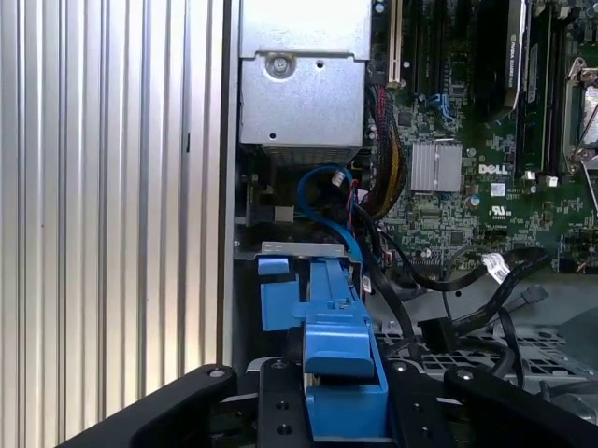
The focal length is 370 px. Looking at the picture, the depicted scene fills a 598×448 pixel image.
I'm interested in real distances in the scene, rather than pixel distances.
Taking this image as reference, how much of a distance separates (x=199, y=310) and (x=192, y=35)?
0.26 m

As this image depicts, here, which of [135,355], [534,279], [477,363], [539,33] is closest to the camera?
[477,363]

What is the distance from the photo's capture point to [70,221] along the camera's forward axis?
1.166ft

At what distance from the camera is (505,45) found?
0.26 meters

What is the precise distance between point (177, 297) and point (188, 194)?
10.1 centimetres

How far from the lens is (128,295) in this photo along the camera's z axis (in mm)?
359

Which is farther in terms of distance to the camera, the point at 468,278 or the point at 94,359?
the point at 94,359

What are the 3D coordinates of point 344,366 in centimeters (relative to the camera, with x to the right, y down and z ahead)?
(1.2, 3.9, 10.3)

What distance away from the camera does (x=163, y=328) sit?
14.21 inches

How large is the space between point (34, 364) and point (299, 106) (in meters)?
0.37

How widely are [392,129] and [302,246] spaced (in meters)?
0.11

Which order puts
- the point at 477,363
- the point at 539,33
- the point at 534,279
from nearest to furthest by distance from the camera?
the point at 477,363
the point at 539,33
the point at 534,279

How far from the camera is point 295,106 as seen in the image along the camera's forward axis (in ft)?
0.61

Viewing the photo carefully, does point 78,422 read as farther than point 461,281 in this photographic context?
Yes

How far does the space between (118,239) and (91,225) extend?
0.097 ft

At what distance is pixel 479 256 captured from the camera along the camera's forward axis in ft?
1.09

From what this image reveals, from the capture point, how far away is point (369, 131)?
31.4 centimetres

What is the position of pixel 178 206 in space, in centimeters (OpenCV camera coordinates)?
(-11.7, -2.1, 35.6)

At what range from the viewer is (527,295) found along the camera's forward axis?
1.095 ft

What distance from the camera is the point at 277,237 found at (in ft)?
0.76

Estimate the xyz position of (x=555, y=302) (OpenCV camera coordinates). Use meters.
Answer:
(0.239, 0.070, 0.342)

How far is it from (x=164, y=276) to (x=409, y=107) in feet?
0.91

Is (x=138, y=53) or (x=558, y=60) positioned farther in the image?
(x=138, y=53)
